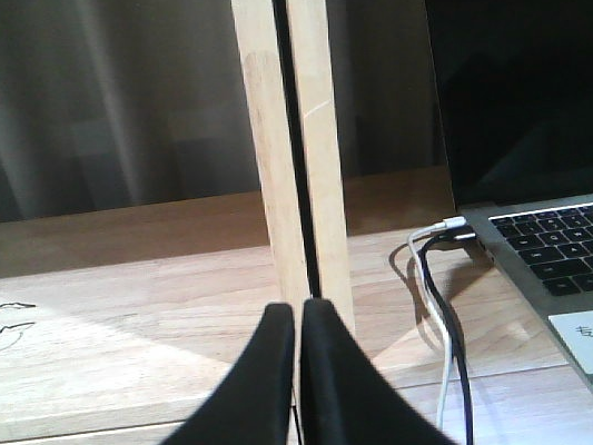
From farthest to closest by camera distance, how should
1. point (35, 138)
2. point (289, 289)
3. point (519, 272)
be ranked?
point (35, 138) → point (519, 272) → point (289, 289)

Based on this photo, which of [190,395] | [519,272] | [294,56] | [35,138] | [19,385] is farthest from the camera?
[35,138]

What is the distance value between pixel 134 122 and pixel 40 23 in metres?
0.141

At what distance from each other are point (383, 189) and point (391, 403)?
0.506 m

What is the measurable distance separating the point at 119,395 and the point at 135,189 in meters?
0.378

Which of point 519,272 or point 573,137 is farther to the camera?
point 573,137

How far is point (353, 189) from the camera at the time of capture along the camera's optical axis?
1.924 ft

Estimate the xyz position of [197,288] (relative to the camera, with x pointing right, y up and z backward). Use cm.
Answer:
(-8.0, -5.3, -44.6)

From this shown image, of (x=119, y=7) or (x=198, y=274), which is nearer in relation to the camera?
(x=198, y=274)

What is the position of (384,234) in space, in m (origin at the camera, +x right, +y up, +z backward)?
(0.078, -0.011, -0.490)

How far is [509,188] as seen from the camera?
1.605 feet

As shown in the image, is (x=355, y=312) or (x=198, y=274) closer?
(x=355, y=312)

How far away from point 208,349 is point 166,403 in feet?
0.152

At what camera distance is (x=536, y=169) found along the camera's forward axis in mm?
489

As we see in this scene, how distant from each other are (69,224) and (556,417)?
1.598 ft

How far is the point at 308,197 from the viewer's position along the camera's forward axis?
0.294 meters

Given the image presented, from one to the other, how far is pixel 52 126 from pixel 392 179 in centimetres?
39.8

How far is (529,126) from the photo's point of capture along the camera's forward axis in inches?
19.17

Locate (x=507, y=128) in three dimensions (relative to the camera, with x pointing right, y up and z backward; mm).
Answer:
(187, 83, -487)

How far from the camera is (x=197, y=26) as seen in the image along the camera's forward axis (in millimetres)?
615

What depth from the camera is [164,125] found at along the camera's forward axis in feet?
2.163

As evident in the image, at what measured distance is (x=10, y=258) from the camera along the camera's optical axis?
0.536 metres

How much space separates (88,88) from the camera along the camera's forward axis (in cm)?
63.2
